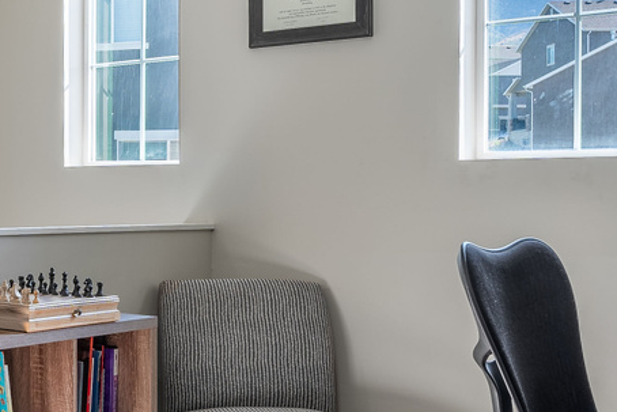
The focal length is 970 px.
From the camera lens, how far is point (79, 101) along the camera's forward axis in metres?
4.06

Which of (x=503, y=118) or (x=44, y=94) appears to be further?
(x=44, y=94)

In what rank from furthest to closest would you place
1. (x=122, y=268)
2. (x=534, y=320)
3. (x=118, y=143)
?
(x=118, y=143), (x=122, y=268), (x=534, y=320)

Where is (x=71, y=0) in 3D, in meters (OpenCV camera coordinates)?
(-0.95, -0.82, 4.04)

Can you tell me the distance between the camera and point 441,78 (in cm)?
301

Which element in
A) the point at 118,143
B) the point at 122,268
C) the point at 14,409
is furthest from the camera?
the point at 118,143

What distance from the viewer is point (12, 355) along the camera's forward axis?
8.98 feet

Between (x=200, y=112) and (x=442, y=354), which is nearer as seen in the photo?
(x=442, y=354)

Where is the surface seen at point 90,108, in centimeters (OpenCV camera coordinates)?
(-88, -39, 406)

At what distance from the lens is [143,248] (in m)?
3.30

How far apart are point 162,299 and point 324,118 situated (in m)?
0.81

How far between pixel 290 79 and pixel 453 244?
829mm

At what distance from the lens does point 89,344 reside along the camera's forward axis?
2.79 metres

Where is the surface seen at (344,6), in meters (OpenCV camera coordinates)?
(0.12, -0.64, 3.22)

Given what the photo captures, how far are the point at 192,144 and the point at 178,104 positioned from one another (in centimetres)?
19

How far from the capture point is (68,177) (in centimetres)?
400

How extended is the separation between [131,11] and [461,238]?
5.74 ft

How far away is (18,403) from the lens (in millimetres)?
2702

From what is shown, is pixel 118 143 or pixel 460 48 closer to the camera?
pixel 460 48

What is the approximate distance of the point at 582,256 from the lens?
275 centimetres

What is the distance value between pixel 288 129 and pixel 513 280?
1624 mm

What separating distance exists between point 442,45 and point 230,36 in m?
0.86

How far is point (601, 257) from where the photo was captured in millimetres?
2713
